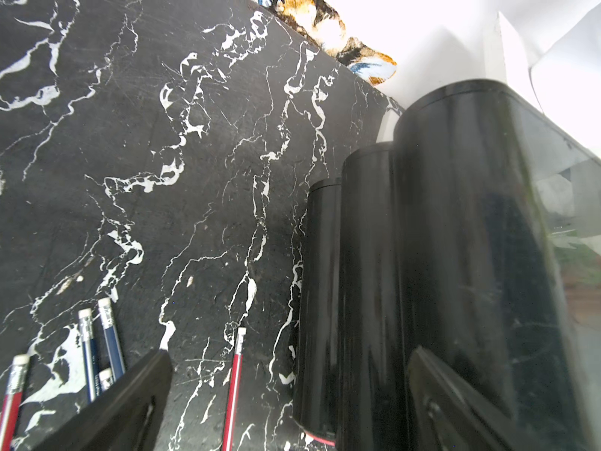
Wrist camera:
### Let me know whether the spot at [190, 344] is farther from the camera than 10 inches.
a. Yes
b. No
b.

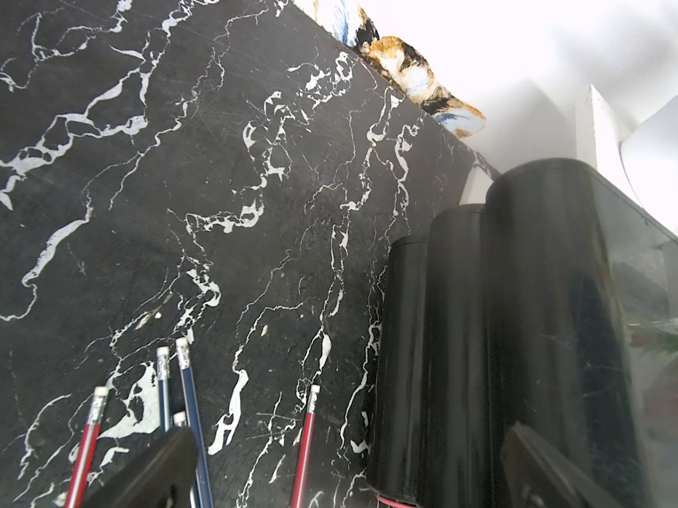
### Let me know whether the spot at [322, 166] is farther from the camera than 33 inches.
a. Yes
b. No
b.

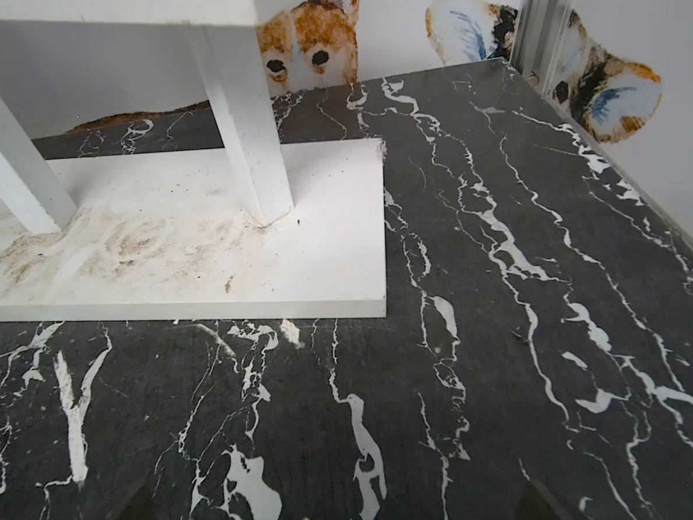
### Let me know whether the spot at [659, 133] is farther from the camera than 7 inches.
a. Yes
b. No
a.

